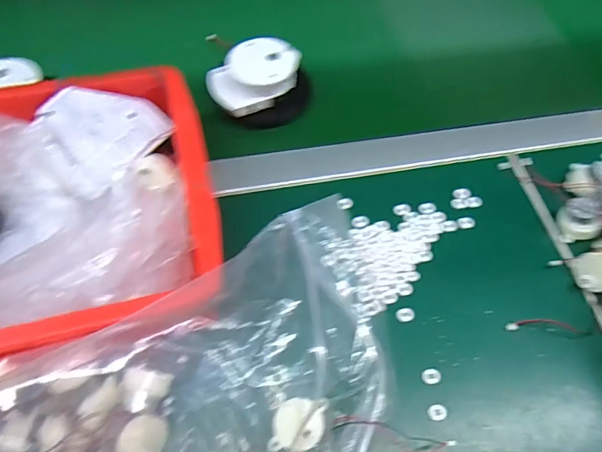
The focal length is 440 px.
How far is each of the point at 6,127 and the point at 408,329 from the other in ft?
1.118

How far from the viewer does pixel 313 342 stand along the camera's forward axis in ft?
0.766

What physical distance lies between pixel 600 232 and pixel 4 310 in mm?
452

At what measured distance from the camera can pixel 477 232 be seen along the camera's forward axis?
39.6cm

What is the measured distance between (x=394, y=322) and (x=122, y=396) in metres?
0.203

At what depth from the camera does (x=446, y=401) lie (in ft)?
1.062

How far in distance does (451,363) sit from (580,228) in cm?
17.2

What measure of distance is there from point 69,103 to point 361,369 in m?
0.286

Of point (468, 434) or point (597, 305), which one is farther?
point (597, 305)

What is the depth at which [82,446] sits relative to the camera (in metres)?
0.269

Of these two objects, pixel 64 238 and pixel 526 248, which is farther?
pixel 526 248

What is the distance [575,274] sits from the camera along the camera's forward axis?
0.373m

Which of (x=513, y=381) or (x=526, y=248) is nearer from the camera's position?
(x=513, y=381)

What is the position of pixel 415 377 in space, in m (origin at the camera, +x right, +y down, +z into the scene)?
(0.085, 0.113, 0.332)

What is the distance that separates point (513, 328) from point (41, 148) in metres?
0.388

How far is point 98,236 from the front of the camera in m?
0.323

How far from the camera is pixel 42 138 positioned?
33.5 cm

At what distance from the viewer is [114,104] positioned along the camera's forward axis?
352 mm

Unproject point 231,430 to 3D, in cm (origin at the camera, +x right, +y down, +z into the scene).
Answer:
(-4.8, 13.9, 30.3)

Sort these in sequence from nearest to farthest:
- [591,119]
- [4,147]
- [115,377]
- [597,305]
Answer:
[115,377] → [4,147] → [597,305] → [591,119]

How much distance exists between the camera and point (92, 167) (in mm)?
355

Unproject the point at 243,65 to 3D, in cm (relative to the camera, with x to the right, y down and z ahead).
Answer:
(-5.5, -15.3, 42.7)

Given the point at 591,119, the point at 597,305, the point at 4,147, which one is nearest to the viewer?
the point at 4,147
